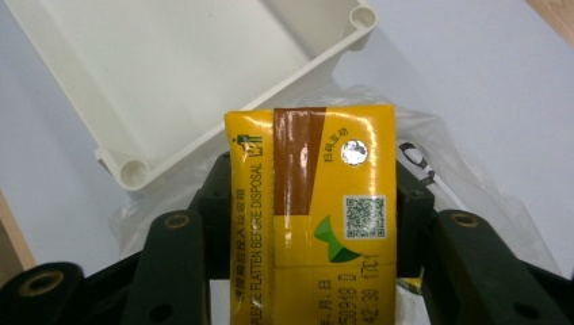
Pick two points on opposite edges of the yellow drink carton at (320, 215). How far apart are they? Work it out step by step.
Real size ≈ 4.3 cm
Edge pixels: (230, 218), (397, 214)
Apparent size = sqrt((397 - 230)^2 + (218 - 214)^2) = 167 px
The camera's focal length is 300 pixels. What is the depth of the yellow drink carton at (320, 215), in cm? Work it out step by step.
Distance from the camera = focal length * real size / apparent size = 300 * 4.3 / 167 = 7.7 cm
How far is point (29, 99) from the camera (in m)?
0.262
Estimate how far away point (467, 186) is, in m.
0.226
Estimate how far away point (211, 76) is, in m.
0.266
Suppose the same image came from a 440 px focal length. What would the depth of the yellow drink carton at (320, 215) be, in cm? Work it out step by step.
Distance from the camera = focal length * real size / apparent size = 440 * 4.3 / 167 = 11.3 cm
